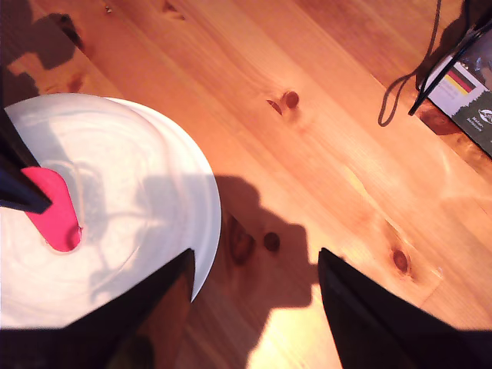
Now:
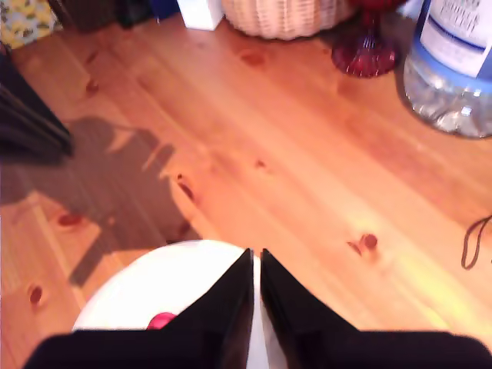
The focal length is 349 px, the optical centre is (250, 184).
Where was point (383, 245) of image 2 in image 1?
[305, 103]
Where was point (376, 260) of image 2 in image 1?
[296, 118]
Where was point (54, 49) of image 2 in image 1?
out of view
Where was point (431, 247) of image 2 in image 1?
[351, 105]
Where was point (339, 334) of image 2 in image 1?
on the gripper
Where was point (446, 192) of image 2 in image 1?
[372, 48]
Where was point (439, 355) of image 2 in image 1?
on the gripper
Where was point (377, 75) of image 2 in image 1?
out of view
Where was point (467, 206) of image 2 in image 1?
[391, 63]
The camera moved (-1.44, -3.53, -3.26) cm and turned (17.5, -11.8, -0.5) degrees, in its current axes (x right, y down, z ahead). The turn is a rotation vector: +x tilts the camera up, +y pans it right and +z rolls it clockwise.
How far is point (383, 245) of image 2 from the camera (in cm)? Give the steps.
Match in image 1: (305, 103)
Lens distortion: small
Corrected for the turn = (305, 103) rotated by (-17.5, 11.8, 0.5) degrees = (381, 211)
Disparity in y = 211 - 245 = -34 px
Pixels from centre = 211 - 184 = 27 px
Depth = (focal length × move down - pixels from centre × move ahead) / disparity = (349 × (-3.53) - 27 × (-3.26)) / (-34) = (-1231.97 - (-88.02)) / (-34) = -1143.95 / (-34) = 33.6 cm
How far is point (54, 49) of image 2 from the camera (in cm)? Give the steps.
Match in image 1: out of view, so can't triangulate
Depth ≈ 59.8 cm
